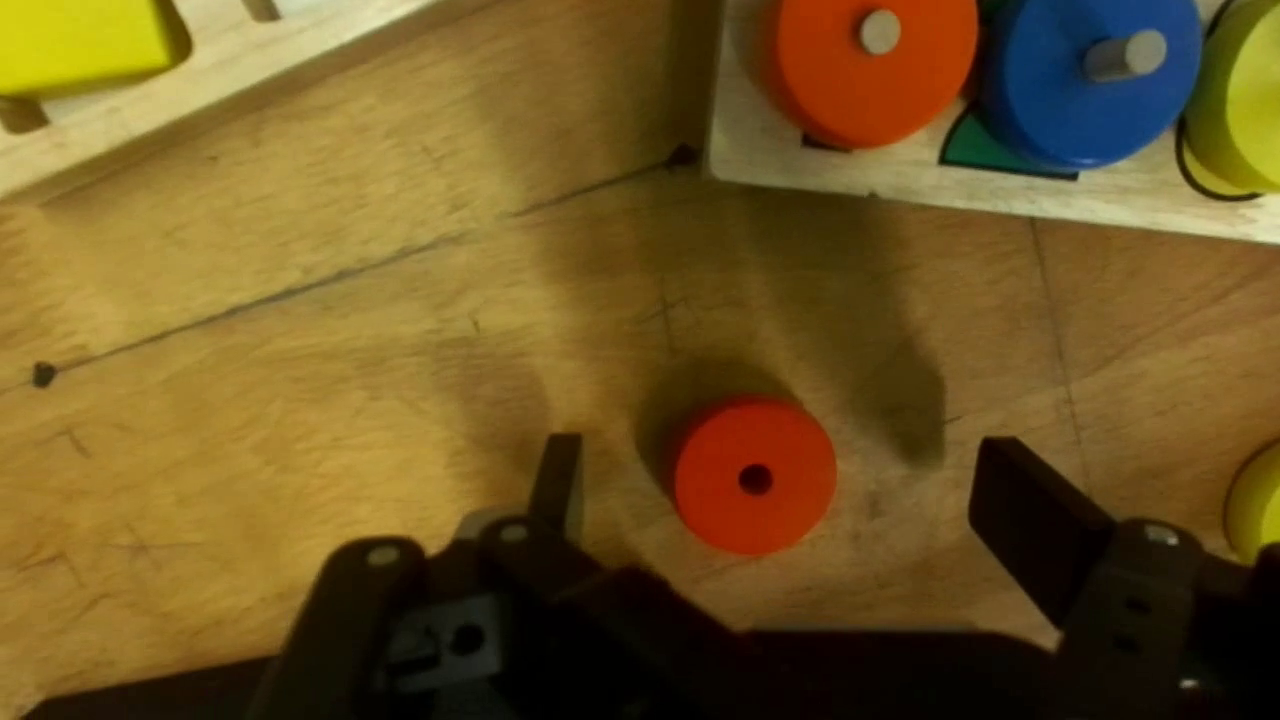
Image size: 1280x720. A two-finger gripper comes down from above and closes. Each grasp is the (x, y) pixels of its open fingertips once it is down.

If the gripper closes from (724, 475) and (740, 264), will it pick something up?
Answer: No

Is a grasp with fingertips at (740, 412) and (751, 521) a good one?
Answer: No

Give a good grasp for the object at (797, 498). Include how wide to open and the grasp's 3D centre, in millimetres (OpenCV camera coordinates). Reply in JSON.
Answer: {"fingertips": [[631, 522], [866, 409]], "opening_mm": 59, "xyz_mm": [24, 23, 166]}

